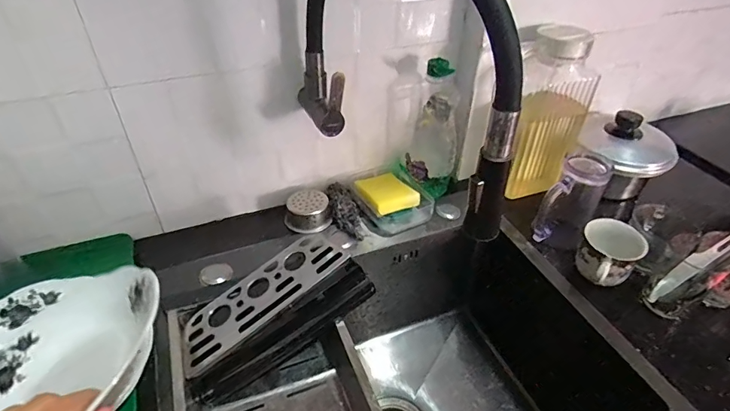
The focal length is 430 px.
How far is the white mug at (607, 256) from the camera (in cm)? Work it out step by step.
Edges: (628, 224), (585, 279)
Physical size ≈ 9.1 cm
Apparent size = √((628 − 585)² + (279 − 224)²) = 70 px
Depth = focal length × physical size ÷ apparent size = 430 × 9.1 ÷ 70 = 55.9 cm
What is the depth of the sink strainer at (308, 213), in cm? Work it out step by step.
Edges: (284, 216), (332, 217)
Physical size ≈ 7.4 cm
Apparent size = √((332 − 284)² + (217 − 216)²) = 48 px
Depth = focal length × physical size ÷ apparent size = 430 × 7.4 ÷ 48 = 66.3 cm
